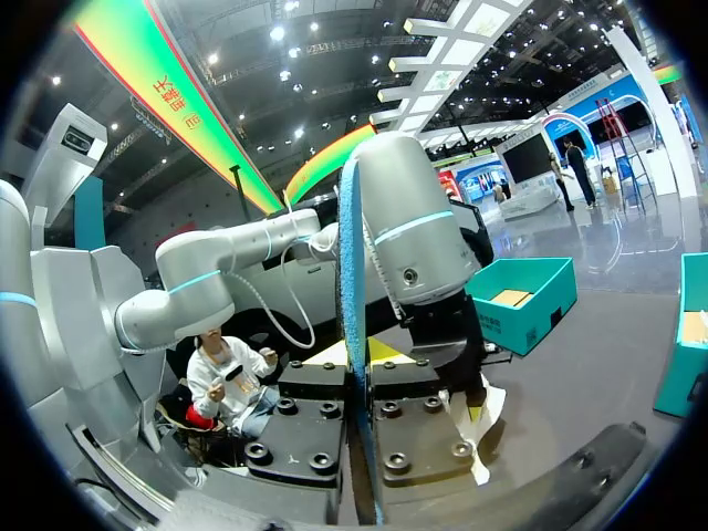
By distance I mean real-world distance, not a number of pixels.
Can you estimate how far point (201, 397) is from point (488, 176)?
=> approximately 27.3 ft
Depth of point (243, 291) from the viewer?
=> approximately 8.1 ft
nearer the camera? point (200, 173) or point (383, 121)
=> point (200, 173)
Find which of point (488, 176) and point (201, 397) lies farther from the camera.
=> point (488, 176)
Judging by depth only, is point (487, 188) nearer to the viewer than point (237, 386)?
=> no
What distance is there between point (237, 386) and point (383, 121)?
=> approximately 24.3 ft
